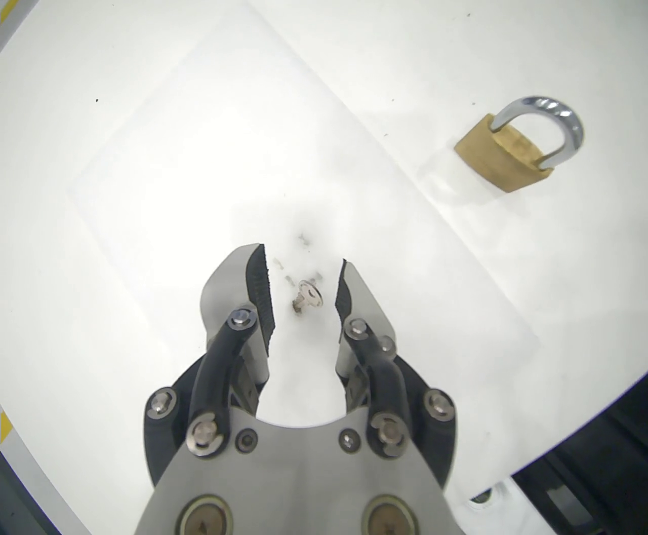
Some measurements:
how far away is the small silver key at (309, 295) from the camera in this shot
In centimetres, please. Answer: Roughly 16.3 centimeters.
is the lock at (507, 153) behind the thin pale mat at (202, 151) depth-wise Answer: No.
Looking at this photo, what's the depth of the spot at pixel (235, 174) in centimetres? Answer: It's 17.0 centimeters away.
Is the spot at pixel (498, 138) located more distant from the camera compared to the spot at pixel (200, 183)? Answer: No.
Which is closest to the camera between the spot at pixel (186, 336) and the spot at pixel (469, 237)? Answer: The spot at pixel (469, 237) is in front.
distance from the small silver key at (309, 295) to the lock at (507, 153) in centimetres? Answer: Roughly 13.6 centimeters.
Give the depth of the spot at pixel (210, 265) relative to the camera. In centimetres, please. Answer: Its depth is about 17.6 centimeters.
